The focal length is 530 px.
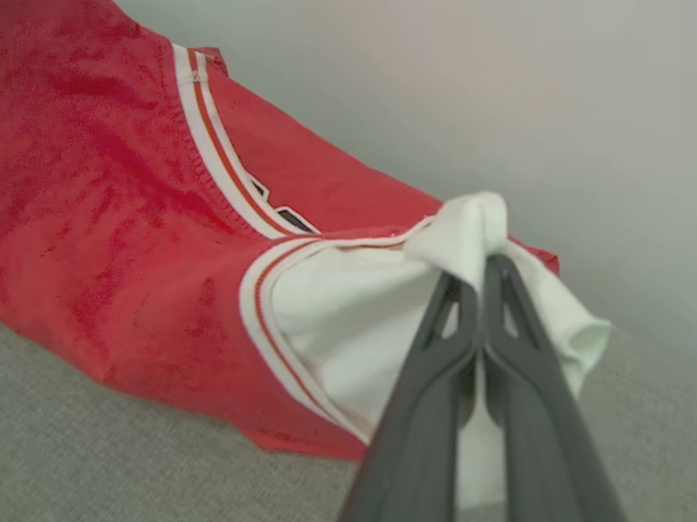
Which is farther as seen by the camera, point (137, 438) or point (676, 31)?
point (676, 31)

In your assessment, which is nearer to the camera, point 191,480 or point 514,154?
point 191,480

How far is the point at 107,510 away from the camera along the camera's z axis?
20.0cm

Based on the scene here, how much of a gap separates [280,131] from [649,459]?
27.1 cm

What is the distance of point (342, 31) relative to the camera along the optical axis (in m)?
0.447

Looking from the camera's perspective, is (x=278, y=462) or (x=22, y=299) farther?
(x=22, y=299)

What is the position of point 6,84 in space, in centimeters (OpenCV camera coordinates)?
(-17.5, -9.3, 30.7)

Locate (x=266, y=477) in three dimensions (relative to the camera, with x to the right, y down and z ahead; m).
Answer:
(-0.030, 0.081, 0.209)

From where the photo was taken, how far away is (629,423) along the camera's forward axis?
23.7cm

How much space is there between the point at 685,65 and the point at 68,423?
38.1cm

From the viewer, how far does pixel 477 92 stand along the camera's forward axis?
406 millimetres

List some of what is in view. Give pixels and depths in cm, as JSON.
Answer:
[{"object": "garment", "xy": [70, 183], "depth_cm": 29.4}]

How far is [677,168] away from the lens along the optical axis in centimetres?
34.5

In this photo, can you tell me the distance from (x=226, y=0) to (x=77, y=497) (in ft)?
1.439

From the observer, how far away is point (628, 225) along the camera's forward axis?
0.399m

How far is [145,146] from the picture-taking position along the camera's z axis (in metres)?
0.310

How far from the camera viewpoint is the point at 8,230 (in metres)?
0.277

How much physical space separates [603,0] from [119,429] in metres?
0.352
